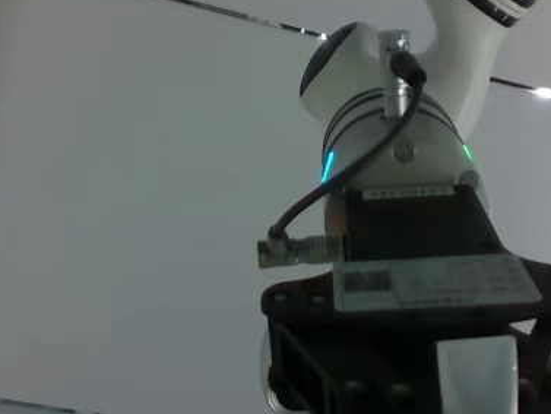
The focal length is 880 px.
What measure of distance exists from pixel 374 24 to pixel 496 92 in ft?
0.416

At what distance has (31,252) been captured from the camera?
0.797m

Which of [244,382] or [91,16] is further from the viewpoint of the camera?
[244,382]

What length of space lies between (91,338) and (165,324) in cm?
7.1

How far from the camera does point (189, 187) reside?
0.796m

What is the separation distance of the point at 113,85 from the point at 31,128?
0.263ft

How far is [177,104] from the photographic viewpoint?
774 millimetres

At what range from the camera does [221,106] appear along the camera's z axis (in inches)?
30.64

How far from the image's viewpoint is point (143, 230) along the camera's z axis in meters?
0.802

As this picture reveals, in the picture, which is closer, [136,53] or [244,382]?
[136,53]

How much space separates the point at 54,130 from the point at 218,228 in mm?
169

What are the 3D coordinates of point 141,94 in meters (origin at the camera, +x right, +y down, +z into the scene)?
(-0.117, -0.098, 0.769)

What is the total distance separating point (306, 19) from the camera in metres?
0.765

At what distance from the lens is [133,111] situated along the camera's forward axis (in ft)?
2.533

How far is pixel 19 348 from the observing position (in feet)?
2.695

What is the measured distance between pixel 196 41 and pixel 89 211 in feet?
0.588

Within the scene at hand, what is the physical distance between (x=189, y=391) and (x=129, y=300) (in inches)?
4.34

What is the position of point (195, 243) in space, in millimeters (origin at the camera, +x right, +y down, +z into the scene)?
(-74, 34, 811)

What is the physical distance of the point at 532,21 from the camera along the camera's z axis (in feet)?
2.547

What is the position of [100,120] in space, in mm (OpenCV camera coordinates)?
(-153, -75, 771)
